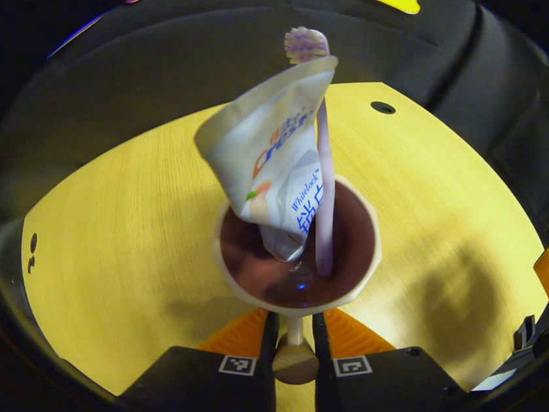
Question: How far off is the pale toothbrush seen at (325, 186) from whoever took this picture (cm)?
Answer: Somewhere near 9.6cm.

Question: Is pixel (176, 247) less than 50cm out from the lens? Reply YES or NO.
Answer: YES

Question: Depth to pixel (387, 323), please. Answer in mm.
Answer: It's 159mm away.

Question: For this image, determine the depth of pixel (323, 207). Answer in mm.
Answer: About 97mm from the camera.

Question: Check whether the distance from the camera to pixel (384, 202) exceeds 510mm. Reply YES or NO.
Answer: NO

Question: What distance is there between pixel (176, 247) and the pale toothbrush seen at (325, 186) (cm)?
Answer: Just about 18.2cm.

